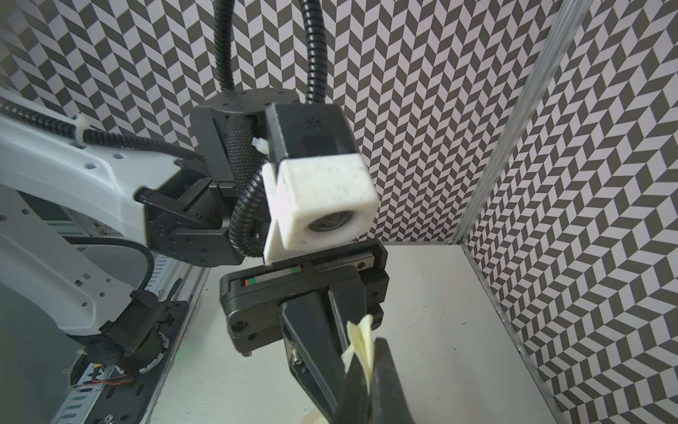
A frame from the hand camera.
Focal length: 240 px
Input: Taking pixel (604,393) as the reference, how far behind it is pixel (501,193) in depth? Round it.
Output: Depth difference is 23 centimetres.
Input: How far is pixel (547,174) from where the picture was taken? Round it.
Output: Pixel (547,174) sits about 50 centimetres away.
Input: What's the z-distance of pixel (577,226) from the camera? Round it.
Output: Around 44 centimetres.
